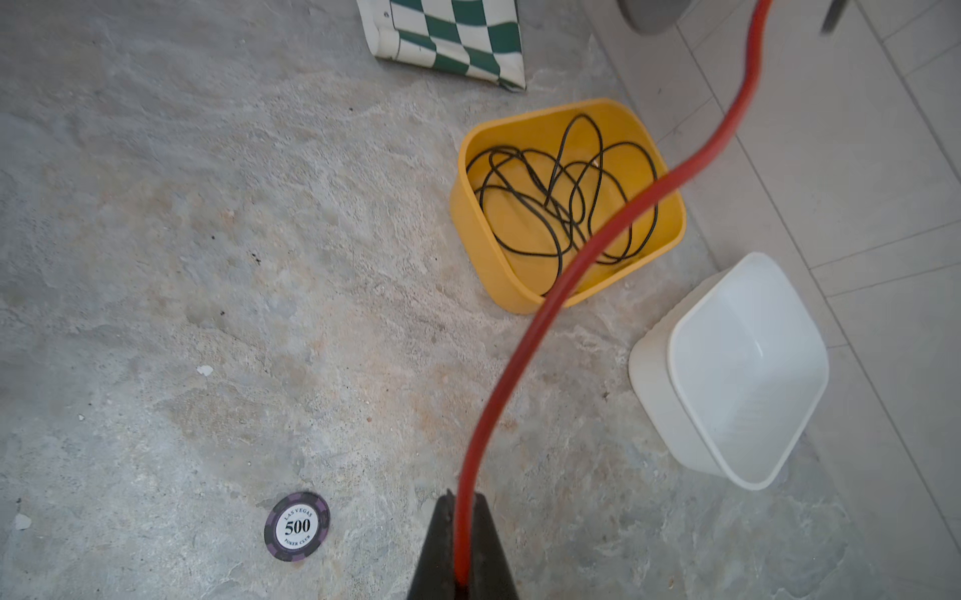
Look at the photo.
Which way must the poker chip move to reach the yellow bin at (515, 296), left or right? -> Right
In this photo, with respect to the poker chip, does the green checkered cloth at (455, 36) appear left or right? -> Right
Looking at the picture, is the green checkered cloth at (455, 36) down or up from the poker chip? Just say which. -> Up
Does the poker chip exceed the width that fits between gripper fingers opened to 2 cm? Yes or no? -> Yes
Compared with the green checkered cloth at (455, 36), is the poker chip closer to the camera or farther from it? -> Closer
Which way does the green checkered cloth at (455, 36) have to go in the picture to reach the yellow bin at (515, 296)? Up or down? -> Down
